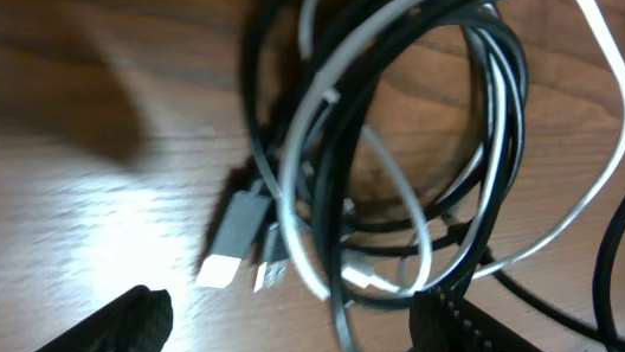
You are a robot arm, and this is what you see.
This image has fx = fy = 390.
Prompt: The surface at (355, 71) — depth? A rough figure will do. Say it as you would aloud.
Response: Twelve centimetres

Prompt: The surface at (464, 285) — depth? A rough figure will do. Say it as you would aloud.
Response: Nineteen centimetres

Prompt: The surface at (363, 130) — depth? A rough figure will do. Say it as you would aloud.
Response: Fourteen centimetres

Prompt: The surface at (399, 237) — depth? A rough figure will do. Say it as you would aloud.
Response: Seventeen centimetres

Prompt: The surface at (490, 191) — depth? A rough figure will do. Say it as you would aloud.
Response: Seventeen centimetres

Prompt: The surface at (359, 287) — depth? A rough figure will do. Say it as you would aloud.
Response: Eighteen centimetres

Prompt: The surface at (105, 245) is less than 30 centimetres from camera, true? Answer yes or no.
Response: Yes

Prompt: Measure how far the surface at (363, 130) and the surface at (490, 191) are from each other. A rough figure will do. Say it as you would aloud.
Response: Seven centimetres

